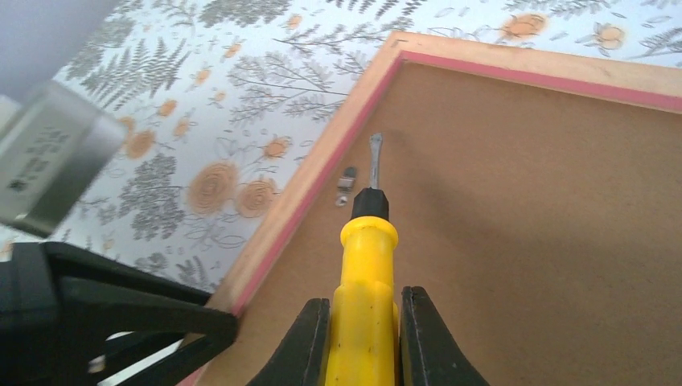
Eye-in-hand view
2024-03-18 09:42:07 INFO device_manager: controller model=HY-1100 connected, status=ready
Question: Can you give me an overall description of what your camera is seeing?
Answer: Black gripper fingers are holding a yellow screwdriver, with its metal tip pointing away over a brown board. The board has a light wooden frame with a pinkish-red inner edge, and small metal pieces lie near the screwdriver's tip. Another black gripper reaches the frame on the left, and a pale surface with a floral pattern is behind it.

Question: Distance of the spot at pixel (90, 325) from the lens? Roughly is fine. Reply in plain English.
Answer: Roughly 110 mm.

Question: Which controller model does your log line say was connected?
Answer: The log gives the controller model as HY-1100.

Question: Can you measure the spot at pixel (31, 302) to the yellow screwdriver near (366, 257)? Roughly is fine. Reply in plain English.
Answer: ~97 mm

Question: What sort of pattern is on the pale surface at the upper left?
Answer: Flowers and leafy sprigs

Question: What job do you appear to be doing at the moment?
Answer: Handling a screwdriver over a framed board

